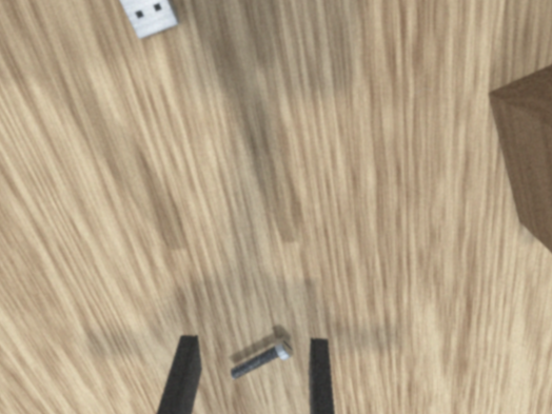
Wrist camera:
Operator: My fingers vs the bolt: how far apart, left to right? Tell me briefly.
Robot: Best guess: 0.4 cm right.
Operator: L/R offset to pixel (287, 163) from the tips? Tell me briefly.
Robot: My estimate is 1.0 cm right.
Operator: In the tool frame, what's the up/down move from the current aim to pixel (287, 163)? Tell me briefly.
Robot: You need 5.1 cm up.
